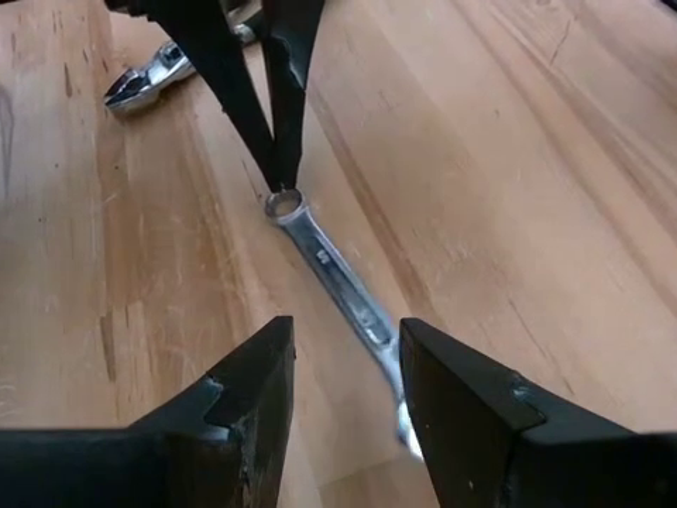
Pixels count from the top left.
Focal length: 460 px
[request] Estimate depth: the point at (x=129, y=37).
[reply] about 25.6cm
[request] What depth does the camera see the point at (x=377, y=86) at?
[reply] about 19.1cm
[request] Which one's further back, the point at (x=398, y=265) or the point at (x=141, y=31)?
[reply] the point at (x=141, y=31)
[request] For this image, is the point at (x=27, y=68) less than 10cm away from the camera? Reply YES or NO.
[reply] NO
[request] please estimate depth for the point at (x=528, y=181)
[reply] about 15.4cm
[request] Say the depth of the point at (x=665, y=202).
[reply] about 14.1cm
